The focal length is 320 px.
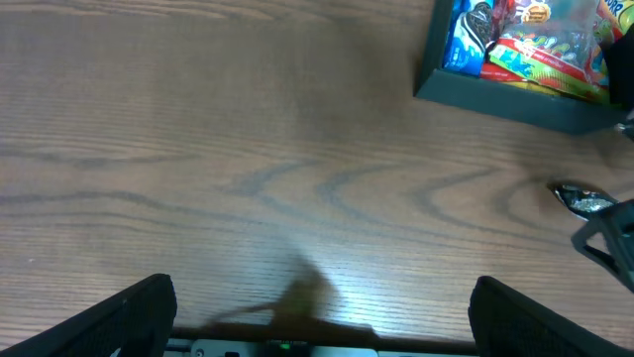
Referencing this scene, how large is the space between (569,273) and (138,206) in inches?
20.26

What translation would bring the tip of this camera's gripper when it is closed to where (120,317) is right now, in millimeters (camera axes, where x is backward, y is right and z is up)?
(24, -44, 3)

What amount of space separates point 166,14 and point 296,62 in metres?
0.182

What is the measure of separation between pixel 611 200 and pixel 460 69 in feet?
0.782

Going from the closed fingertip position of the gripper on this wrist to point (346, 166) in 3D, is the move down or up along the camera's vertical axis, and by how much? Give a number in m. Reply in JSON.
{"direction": "up", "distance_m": 0.049}

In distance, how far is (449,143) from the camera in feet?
1.269

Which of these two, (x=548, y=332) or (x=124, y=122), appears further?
(x=124, y=122)

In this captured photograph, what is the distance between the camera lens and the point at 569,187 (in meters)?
0.372

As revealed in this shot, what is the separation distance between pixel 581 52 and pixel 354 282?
1.108ft

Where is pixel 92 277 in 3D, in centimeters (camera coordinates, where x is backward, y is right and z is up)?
(-38.0, -27.1, -11.7)

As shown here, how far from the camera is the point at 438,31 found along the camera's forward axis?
35.1 centimetres

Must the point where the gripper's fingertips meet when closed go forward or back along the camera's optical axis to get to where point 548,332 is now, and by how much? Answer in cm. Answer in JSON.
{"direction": "back", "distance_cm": 3.2}

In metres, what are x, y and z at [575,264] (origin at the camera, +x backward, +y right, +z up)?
(-0.370, 0.297, -0.099)

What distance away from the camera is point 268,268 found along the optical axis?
0.377 meters

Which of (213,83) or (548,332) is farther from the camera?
(213,83)

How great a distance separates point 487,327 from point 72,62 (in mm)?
519

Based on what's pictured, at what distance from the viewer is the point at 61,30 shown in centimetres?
41.3

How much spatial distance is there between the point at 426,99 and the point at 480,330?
0.342 meters

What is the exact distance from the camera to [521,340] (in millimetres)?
72

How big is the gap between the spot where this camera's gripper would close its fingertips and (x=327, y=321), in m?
0.304

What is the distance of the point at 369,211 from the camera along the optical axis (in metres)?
0.381

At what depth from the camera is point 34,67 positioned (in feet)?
1.340

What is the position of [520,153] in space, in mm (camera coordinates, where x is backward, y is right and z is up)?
(-384, 242, 31)

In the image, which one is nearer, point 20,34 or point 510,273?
point 510,273

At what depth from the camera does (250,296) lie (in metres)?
0.374

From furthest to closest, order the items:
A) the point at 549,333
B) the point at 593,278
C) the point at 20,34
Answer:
the point at 20,34 > the point at 593,278 > the point at 549,333

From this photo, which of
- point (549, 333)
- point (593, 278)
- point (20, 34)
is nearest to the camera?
point (549, 333)
